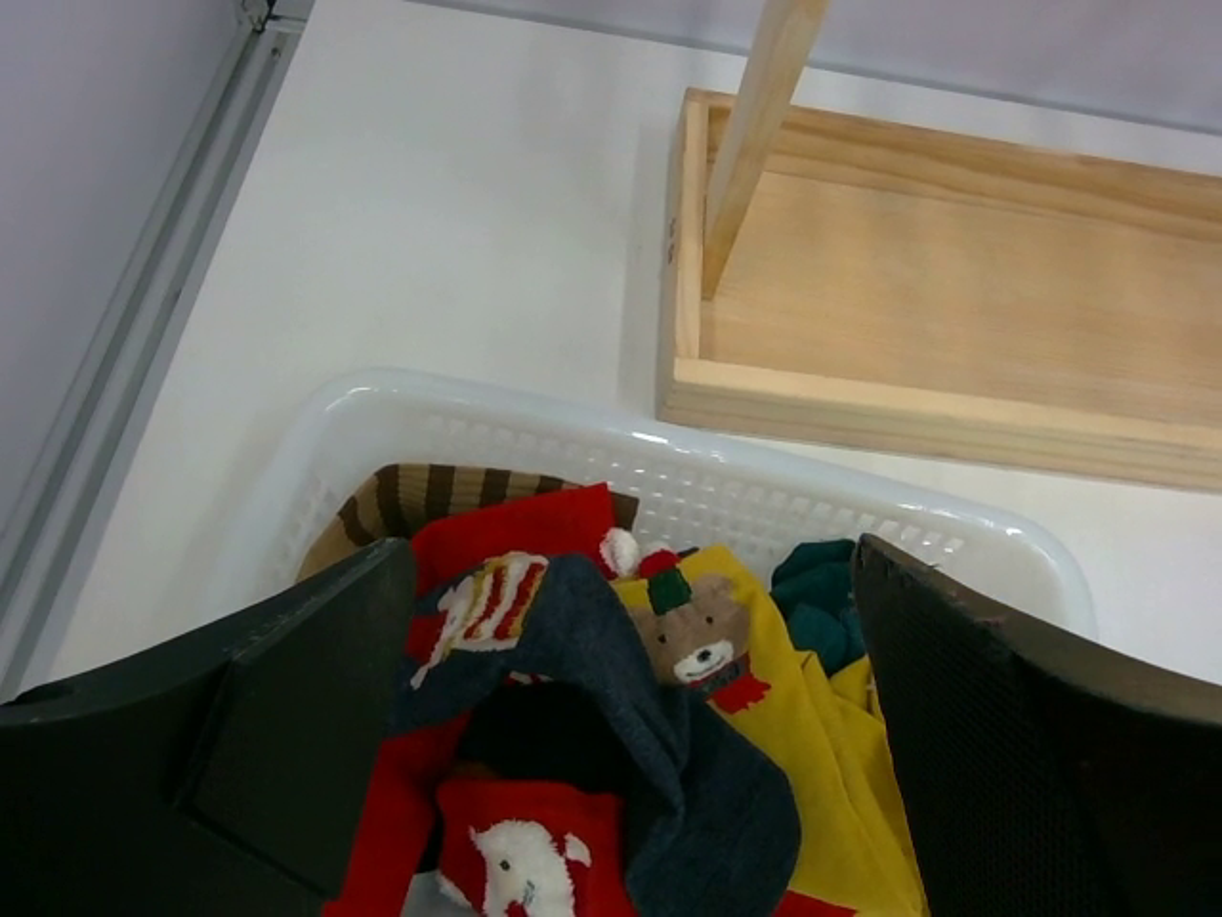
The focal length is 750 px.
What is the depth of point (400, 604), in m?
0.142
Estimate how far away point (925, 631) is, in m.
0.112
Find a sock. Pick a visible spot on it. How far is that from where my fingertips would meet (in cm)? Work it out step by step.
Where the fingertips would meet: at (625, 556), depth ≈ 14.9 cm
Sock: at (531, 845), depth ≈ 25.3 cm
Forward = object depth − fingertip depth = 25.3 − 14.9 = 10.4 cm
Right of the fingertips ≈ -3.1 cm
Down from the fingertips ≈ 11.2 cm
Total distance = √(forward² + right² + down²) = √(10.4² + (-3.1)² + 11.2²) = 15.6 cm
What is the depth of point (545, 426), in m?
0.323
